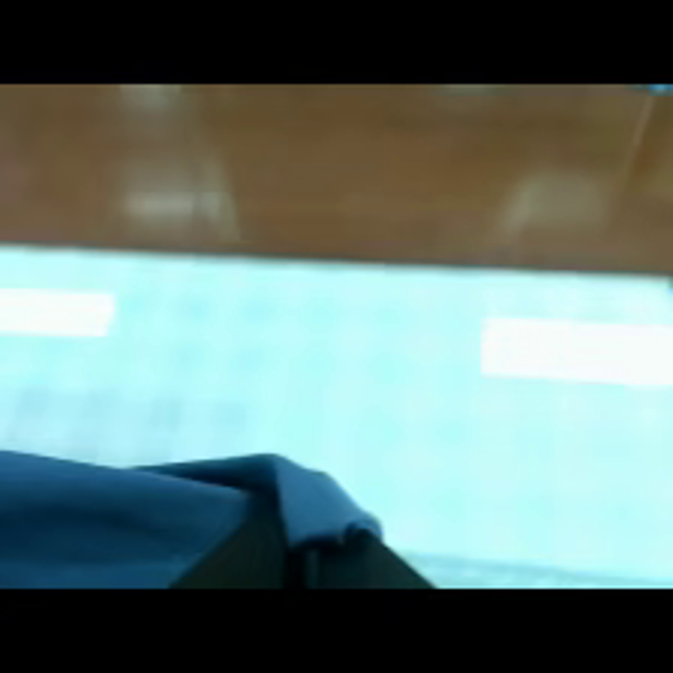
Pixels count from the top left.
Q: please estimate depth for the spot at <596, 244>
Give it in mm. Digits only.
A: 719
